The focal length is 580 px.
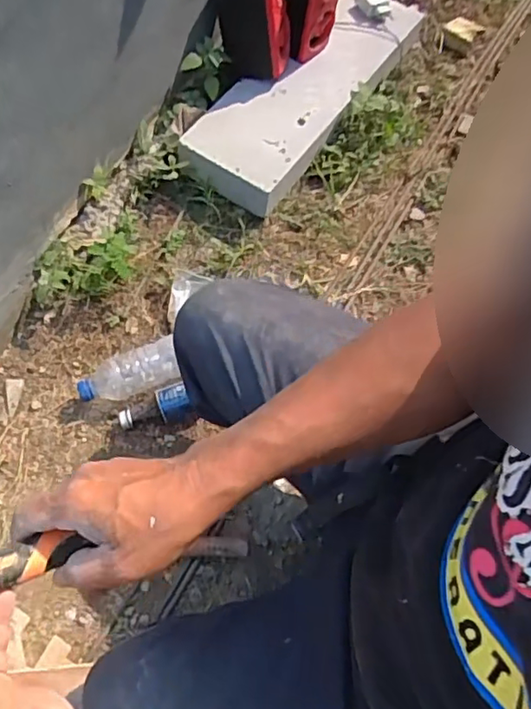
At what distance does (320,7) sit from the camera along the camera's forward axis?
3.524 feet

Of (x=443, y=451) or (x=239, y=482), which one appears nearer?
(x=239, y=482)

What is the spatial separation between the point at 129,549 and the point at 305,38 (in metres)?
1.06

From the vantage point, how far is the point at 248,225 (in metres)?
1.05

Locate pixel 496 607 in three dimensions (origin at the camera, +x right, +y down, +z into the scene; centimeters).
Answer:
(12.0, 13.3, 32.7)

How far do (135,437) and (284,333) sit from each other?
0.36 m

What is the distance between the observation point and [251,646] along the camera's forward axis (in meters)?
0.56

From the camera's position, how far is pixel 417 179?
1.12 m

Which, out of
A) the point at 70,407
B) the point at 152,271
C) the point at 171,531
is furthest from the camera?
the point at 152,271

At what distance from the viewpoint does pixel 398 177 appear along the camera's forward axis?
112.8cm

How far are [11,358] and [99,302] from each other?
169 millimetres

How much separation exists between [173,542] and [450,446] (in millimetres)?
225

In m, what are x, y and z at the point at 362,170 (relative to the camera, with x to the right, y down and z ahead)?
(0.178, -0.349, 1.119)

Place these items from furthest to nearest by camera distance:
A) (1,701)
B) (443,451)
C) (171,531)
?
(443,451) → (171,531) → (1,701)

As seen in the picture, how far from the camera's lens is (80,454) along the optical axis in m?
0.87

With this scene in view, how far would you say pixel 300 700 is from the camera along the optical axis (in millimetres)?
516

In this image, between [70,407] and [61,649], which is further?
[70,407]

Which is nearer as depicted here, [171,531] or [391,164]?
[171,531]

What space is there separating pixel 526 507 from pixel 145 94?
0.92 metres

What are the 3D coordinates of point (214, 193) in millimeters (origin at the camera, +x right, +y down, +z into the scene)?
(-98, -297, 1060)

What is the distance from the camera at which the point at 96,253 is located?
0.93 m

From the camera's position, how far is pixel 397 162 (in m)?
1.13

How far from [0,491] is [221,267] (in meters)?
0.51
